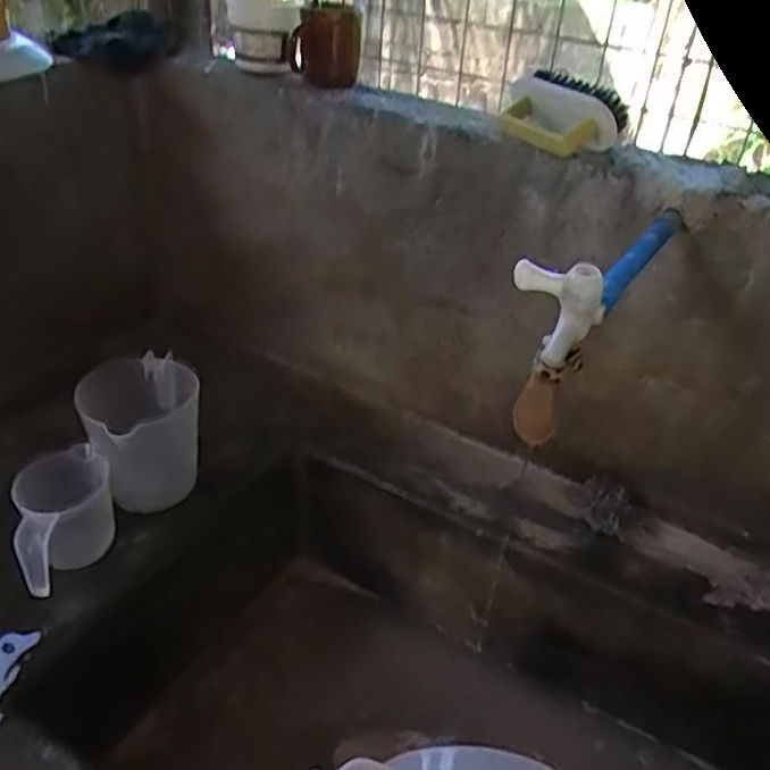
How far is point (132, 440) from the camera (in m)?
0.760
